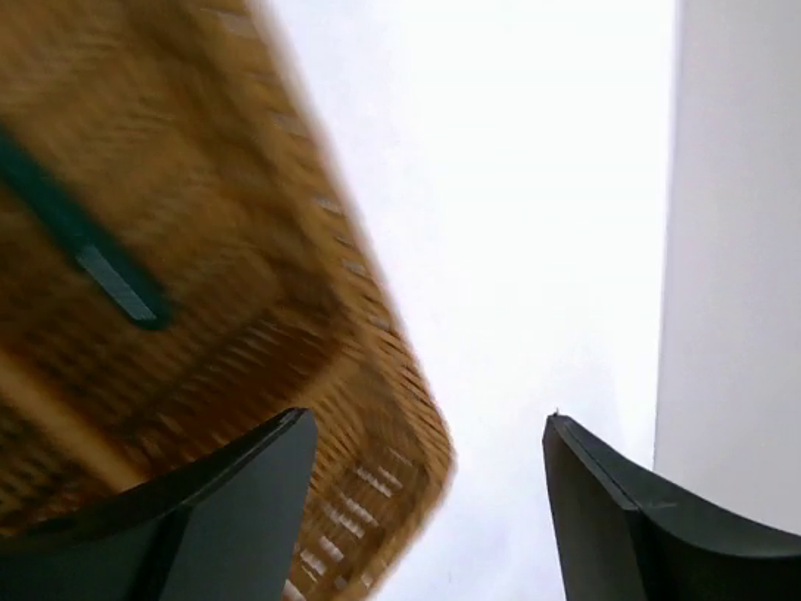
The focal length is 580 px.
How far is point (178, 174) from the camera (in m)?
0.196
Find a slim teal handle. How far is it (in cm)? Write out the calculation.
Position in the image: (68, 226)
Opposite edges: (52, 238), (83, 206)
Apparent span = √((83 − 52)² + (238 − 206)²) = 45 px
Real span ≈ 1.3 cm
Depth = focal length × real span / apparent span = 580 × 1.3 / 45 = 16.8 cm
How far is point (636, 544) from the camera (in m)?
0.077
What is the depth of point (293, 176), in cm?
17.4
